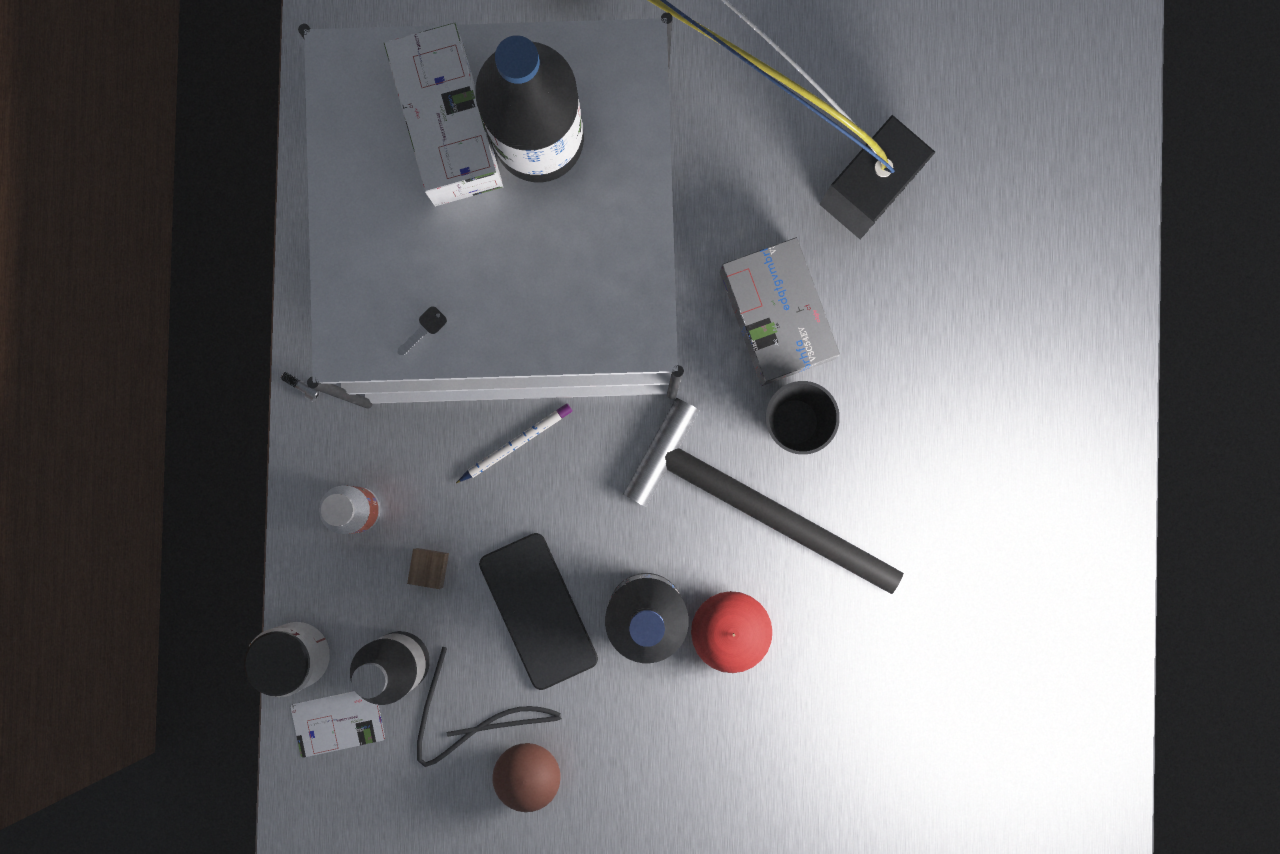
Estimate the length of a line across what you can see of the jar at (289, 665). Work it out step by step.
True span ≈ 6.4 cm
Edge pixels: (271, 629), (301, 689)
Apparent span = √((301 - 271)² + (689 - 629)²) = 67 px
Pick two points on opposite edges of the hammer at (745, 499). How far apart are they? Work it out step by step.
True span ≈ 28.0 cm
Edge pixels: (650, 446), (898, 584)
Apparent span = √((898 - 650)² + (584 - 446)²) = 284 px
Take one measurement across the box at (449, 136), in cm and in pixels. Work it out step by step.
True span ≈ 13.7 cm
Edge pixels: (420, 32), (466, 197)
Apparent span = √((466 - 420)² + (197 - 32)²) = 171 px
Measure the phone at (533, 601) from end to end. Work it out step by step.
True span ≈ 14.6 cm
Edge pixels: (508, 544), (568, 678)
Apparent span = √((568 - 508)² + (678 - 544)²) = 147 px
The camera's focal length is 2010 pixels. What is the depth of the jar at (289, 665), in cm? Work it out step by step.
Distance = focal length · true span / apparent span = 2010 · 6.4 / 67 = 192.0 cm
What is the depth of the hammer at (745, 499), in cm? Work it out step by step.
Distance = focal length · true span / apparent span = 2010 · 28.0 / 284 = 198.2 cm
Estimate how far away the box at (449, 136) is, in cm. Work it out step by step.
Distance = focal length · true span / apparent span = 2010 · 13.7 / 171 = 161.0 cm
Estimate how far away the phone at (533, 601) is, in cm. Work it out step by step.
Distance = focal length · true span / apparent span = 2010 · 14.6 / 147 = 199.6 cm
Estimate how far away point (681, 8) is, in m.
2.03
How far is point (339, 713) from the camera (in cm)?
199.8
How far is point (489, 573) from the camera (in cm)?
199.7
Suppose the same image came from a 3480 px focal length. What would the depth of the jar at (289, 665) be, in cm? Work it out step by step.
Distance = focal length · true span / apparent span = 3480 · 6.4 / 67 = 332.4 cm
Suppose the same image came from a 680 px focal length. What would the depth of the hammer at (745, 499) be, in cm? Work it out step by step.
Distance = focal length · true span / apparent span = 680 · 28.0 / 284 = 67.0 cm
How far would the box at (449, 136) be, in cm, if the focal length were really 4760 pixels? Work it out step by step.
Distance = focal length · true span / apparent span = 4760 · 13.7 / 171 = 381.4 cm
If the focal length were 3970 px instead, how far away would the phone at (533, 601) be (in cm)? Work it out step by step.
Distance = focal length · true span / apparent span = 3970 · 14.6 / 147 = 394.3 cm
